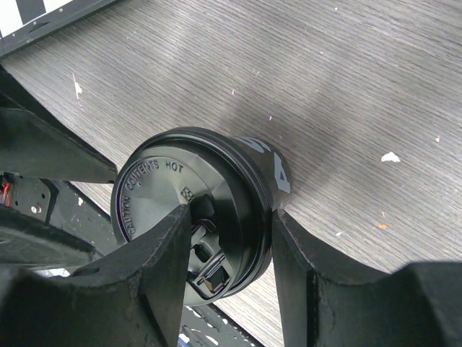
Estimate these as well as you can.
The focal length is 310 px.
how far is the chessboard near (10, 22) in front of gripper along the direction its pointing
Tell me briefly. -> The approach-axis offset between the TCP and the chessboard near (10, 22) is 0.21 metres.
The chessboard near (10, 22), left of the hand or right of it? Tell me briefly. -> The side of the gripper that the chessboard near (10, 22) is on is the left.
